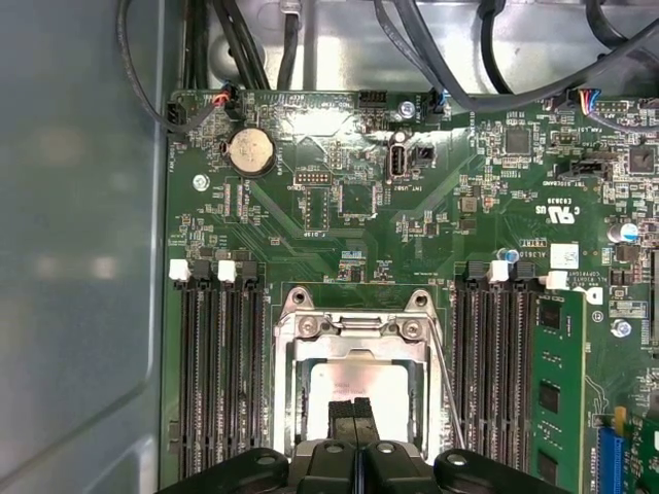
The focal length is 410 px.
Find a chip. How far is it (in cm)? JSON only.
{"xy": [548, 393], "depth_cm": 16.8}
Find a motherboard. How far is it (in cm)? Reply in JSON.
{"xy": [348, 228], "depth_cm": 18.8}
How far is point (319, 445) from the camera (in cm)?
11.2
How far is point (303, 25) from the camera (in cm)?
20.5
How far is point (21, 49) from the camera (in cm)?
10.5
